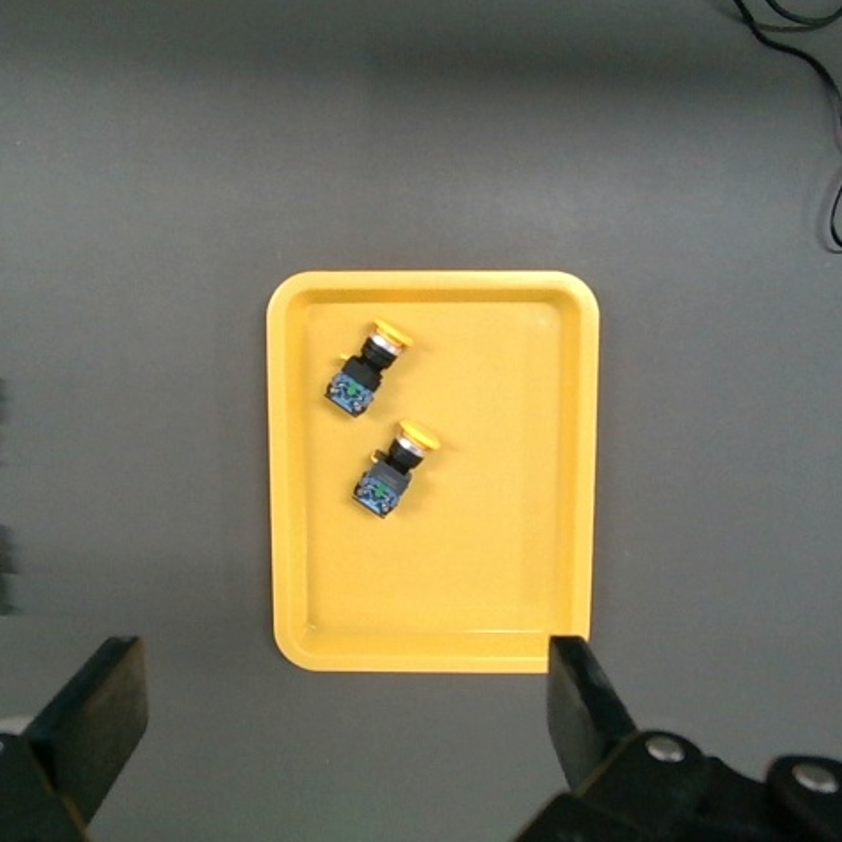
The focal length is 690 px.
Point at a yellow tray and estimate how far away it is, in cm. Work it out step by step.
Pixel: (462, 583)
Endpoints: (432, 272), (432, 670)
Apparent size = 670 - 272 = 398 px
True size: about 33.5 cm
Depth = focal length * true size / apparent size = 690 * 33.5 / 398 = 58.1 cm
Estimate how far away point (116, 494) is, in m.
0.607
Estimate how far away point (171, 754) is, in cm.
63.0
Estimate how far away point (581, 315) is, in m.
0.556
